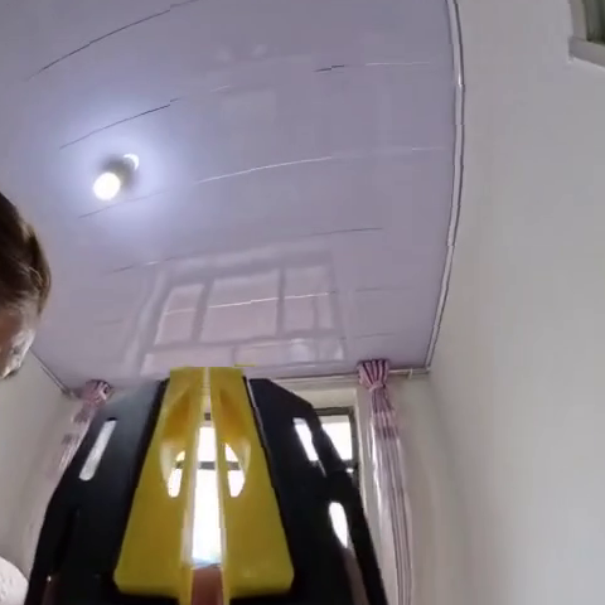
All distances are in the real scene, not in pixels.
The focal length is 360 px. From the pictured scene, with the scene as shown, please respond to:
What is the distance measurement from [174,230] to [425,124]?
1542 millimetres

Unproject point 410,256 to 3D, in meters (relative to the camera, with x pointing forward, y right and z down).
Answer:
(2.310, 0.694, -0.304)

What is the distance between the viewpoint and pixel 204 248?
219.1 centimetres

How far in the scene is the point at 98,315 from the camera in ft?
7.919

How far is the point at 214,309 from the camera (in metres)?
2.492

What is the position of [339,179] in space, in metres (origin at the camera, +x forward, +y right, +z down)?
(1.980, 0.223, -0.678)

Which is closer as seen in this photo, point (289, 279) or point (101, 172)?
point (101, 172)

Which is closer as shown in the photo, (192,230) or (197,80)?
(197,80)

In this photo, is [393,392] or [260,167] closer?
[260,167]

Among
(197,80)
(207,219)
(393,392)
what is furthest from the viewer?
(393,392)

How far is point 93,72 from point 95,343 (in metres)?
2.041

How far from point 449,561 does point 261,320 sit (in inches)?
85.11

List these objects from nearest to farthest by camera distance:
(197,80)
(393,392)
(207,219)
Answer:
(197,80) < (207,219) < (393,392)

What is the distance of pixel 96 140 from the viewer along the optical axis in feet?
5.490

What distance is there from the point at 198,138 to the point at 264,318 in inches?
51.40

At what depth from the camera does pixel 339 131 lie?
1814mm

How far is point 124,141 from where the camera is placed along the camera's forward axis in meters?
1.710

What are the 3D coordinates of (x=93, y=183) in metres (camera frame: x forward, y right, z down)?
(1.818, -1.160, -0.751)

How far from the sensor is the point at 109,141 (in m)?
1.690

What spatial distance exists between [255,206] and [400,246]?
91.9 cm

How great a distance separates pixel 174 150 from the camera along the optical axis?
178.9cm

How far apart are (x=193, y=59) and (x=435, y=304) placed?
211.9 cm

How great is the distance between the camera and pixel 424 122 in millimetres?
1788
